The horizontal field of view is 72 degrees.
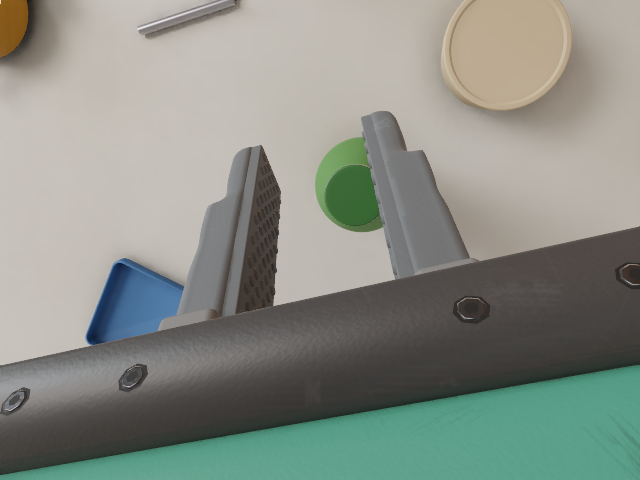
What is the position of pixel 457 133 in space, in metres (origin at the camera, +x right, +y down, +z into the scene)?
(0.149, -0.115, 0.478)

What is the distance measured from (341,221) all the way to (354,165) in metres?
0.031

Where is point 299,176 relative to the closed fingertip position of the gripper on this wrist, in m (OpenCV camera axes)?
(-0.023, -0.044, 0.353)

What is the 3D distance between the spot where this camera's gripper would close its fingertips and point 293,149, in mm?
357

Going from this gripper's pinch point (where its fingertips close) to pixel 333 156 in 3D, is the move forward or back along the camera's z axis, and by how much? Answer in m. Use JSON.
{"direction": "forward", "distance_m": 0.164}

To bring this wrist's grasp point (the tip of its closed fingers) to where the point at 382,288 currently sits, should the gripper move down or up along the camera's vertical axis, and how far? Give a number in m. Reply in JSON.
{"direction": "down", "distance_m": 0.036}

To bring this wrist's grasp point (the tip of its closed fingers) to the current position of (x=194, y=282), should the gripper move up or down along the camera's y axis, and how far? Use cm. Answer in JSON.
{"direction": "down", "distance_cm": 3.8}

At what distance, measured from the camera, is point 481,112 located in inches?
18.59

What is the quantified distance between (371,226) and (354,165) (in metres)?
0.090

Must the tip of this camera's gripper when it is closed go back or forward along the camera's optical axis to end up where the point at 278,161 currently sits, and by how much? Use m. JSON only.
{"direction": "forward", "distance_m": 0.352}

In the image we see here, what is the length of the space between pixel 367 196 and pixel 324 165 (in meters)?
0.087

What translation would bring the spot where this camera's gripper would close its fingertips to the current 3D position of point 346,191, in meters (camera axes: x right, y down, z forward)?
(0.015, 0.002, 0.091)

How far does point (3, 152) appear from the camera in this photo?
0.532m

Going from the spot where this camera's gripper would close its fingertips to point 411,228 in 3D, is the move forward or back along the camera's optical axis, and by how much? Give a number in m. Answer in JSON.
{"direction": "back", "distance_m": 0.057}

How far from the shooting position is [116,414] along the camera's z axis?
0.206ft

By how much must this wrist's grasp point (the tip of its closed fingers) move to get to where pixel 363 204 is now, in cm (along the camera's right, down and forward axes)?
(2.4, 0.9, 9.1)

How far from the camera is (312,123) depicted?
1.611 feet

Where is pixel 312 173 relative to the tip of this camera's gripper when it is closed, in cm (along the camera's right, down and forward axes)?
(-0.8, -4.7, 35.1)

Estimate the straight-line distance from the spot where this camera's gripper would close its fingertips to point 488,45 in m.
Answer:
0.340

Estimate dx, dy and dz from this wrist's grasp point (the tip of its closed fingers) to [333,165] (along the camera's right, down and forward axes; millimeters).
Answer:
(10, -23, 153)
